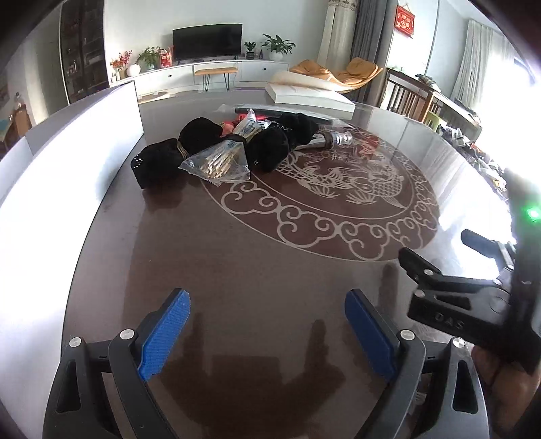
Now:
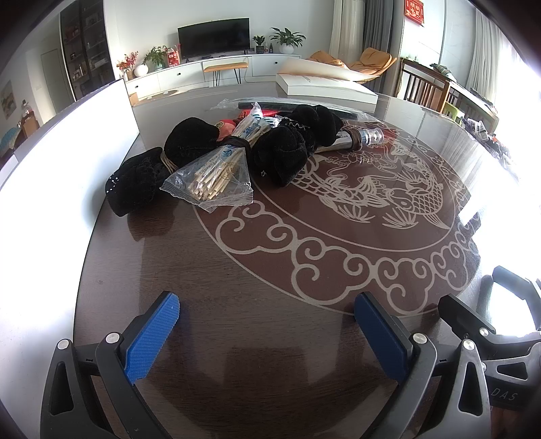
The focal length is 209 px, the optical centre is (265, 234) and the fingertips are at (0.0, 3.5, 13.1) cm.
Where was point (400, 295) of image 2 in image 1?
[360, 247]
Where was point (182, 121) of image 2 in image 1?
[193, 120]
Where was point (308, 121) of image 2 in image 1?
[291, 124]
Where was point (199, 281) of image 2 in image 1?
[210, 231]
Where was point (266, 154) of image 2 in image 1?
[258, 148]
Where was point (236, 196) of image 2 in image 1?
[236, 175]
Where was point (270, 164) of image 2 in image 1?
[261, 156]
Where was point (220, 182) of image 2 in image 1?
[225, 165]
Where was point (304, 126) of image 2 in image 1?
[287, 128]
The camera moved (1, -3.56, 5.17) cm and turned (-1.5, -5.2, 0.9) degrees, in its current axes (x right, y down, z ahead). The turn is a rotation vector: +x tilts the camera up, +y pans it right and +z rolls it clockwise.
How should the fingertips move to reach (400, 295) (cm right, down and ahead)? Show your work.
Same point in image 1: (360, 247)
Lens distortion: too large to triangulate
Depth by eye ≈ 11.4 cm
Right of the camera ≈ 9.0 cm
Down from the camera ≈ 4.1 cm
Offset = (right, down, depth) - fingertips = (9.0, 4.1, 11.4) - (0.0, 3.5, 13.1) = (9.0, 0.6, -1.7) cm
If I closed now, would that point be between the fingertips? no
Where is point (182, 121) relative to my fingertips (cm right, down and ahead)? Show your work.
Same point in image 1: (193, 120)
Lens distortion: noticeable, but triangulation still works here
Without the rotation = (193, 120) rotated by (1.5, 5.2, -0.9) degrees = (211, 117)
Disparity in x = 211 - 182 = 29 px
Pixels from centre = 211 - 265 = -54 px
Depth = (focal length × move right - pixels from centre × move ahead) / disparity = (209 × 1 - (-54) × 5.17) / 29 = (209 - (-279.18)) / 29 = 488.18 / 29 = 16.8 cm
Right of the camera ≈ -7.9 cm
Down from the camera ≈ -10.8 cm
Offset = (right, down, depth) - fingertips = (-7.9, -10.8, 16.8) - (0.0, 3.5, 13.1) = (-7.9, -14.3, 3.7) cm
If I closed now, would that point be between the fingertips? no
